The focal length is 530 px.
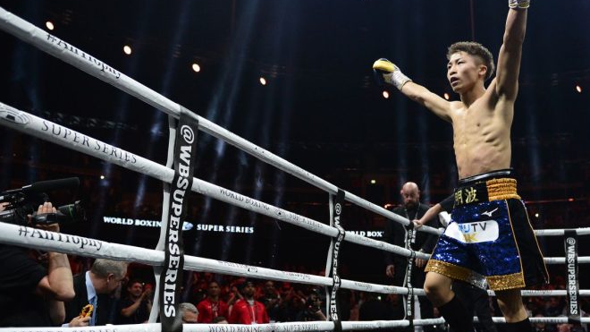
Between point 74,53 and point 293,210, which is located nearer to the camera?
point 74,53

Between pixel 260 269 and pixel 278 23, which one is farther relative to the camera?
pixel 278 23

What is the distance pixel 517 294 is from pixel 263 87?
15.0m

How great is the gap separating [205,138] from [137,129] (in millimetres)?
2023

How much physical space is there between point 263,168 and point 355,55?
4.63m

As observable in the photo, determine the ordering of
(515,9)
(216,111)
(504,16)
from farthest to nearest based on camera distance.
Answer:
(216,111)
(504,16)
(515,9)

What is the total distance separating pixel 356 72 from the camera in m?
17.3

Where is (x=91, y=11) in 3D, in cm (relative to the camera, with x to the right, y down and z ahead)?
(-546, -416, 1445)

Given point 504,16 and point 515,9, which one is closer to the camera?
point 515,9

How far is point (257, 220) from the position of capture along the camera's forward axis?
16459 mm

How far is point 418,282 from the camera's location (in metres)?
4.61

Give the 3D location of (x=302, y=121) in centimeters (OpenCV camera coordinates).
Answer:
(26, -152, 1804)

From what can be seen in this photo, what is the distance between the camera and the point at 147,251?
1.83 meters

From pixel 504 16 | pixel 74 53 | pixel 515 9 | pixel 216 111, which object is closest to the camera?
pixel 74 53

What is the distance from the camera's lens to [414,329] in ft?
13.5

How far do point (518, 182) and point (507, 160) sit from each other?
15.8m

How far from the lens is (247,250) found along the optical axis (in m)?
16.0

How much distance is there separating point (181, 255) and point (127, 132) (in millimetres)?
14193

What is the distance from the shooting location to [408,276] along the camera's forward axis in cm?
406

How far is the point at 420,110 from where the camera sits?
17792mm

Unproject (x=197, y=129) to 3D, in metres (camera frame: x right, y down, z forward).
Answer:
(-0.39, -0.15, 2.12)

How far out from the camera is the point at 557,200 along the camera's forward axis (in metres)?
16.0

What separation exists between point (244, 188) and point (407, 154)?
18.7ft
